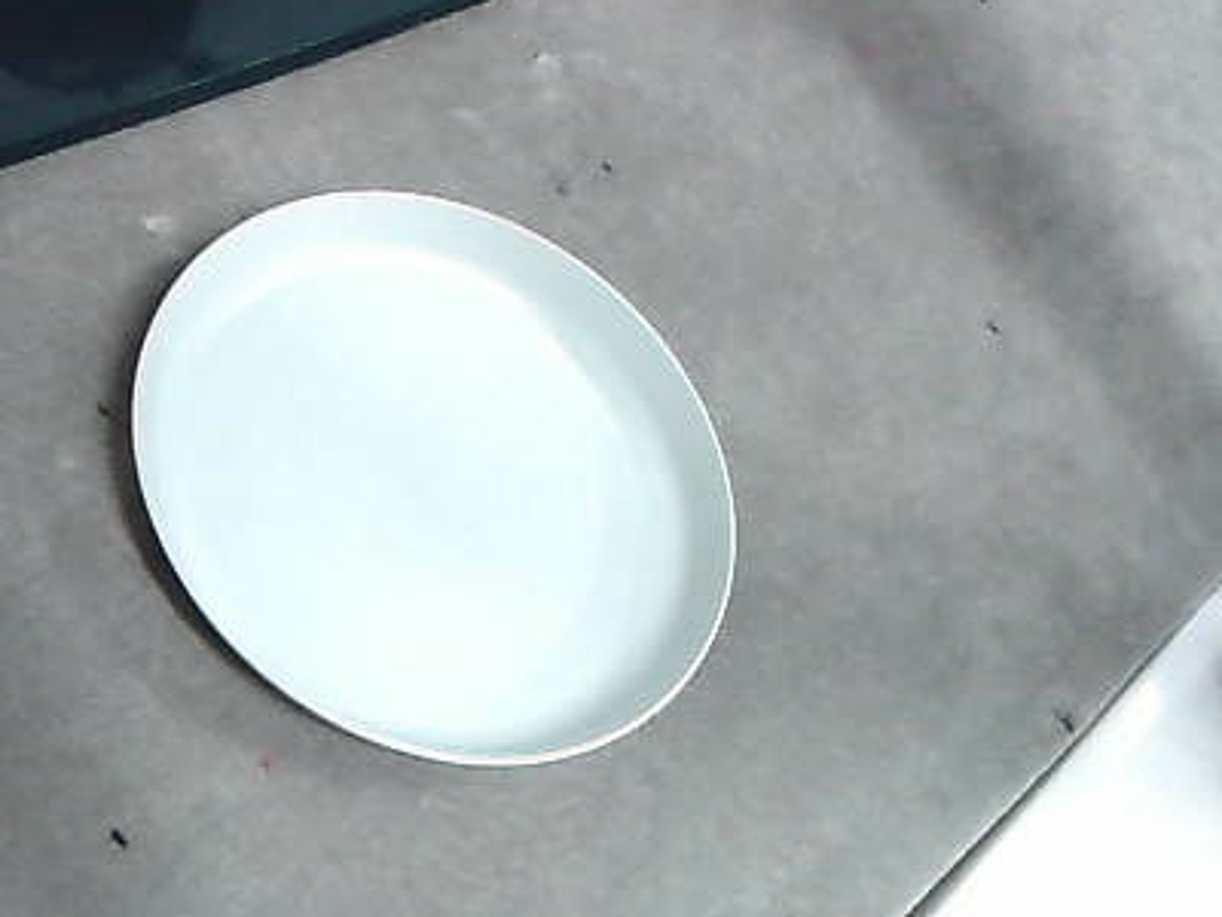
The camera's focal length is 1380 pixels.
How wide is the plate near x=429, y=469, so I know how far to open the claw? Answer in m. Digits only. 0.189
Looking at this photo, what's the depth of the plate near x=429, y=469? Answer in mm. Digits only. 419
